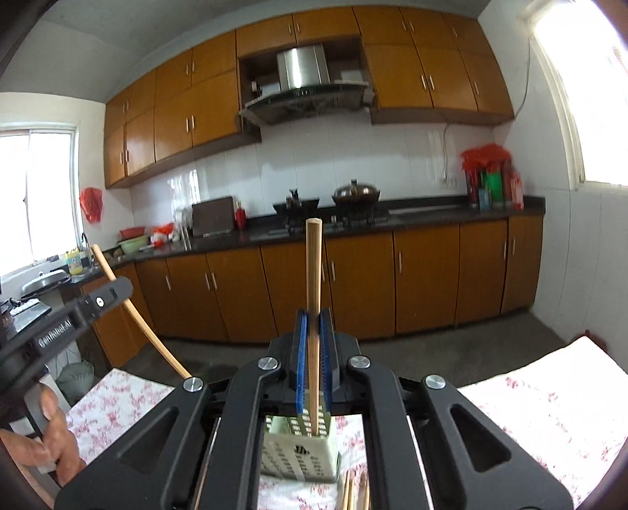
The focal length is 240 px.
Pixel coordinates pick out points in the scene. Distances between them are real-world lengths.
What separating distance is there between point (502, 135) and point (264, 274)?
2.159 meters

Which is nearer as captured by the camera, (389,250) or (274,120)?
(389,250)

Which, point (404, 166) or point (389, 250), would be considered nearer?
point (389, 250)

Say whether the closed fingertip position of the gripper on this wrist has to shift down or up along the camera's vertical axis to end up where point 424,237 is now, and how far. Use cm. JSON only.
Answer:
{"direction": "up", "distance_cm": 13.3}

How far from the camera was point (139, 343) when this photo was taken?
1475 mm

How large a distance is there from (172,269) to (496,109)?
8.639ft

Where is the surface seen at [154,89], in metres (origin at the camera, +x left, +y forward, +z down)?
(1.381, 1.378, -1.434)

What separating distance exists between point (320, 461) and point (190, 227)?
2163 millimetres

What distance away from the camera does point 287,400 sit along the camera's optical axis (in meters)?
0.065

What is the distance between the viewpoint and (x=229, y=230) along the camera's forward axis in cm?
190.2

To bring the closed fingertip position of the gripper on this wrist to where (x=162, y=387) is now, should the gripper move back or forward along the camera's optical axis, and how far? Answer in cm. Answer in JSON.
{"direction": "forward", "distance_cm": 27.4}

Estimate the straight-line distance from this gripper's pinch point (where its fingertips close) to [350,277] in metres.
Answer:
1.254

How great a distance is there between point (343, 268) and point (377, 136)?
42.69 inches

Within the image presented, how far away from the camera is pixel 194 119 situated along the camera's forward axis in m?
1.428

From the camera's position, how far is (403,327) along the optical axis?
1.406 metres

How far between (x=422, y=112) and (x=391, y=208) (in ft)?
2.564

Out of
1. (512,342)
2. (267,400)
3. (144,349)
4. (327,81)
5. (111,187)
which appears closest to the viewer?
(267,400)

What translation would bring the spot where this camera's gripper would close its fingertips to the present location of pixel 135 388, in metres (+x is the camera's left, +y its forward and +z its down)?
(0.417, 0.255, 0.275)

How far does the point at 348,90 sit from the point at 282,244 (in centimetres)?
103.4

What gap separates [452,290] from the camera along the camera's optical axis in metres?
1.304

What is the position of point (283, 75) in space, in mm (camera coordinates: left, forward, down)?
(213, 1347, -1254)

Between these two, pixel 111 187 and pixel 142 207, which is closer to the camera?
pixel 111 187

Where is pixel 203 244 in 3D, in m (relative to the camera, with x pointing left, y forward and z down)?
(0.761, 1.556, -0.068)

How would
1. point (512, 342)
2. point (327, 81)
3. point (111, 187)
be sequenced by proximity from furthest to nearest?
point (111, 187)
point (327, 81)
point (512, 342)

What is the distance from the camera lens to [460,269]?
126.5 cm

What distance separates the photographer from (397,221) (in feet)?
4.338

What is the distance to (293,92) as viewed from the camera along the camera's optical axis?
1.232 meters
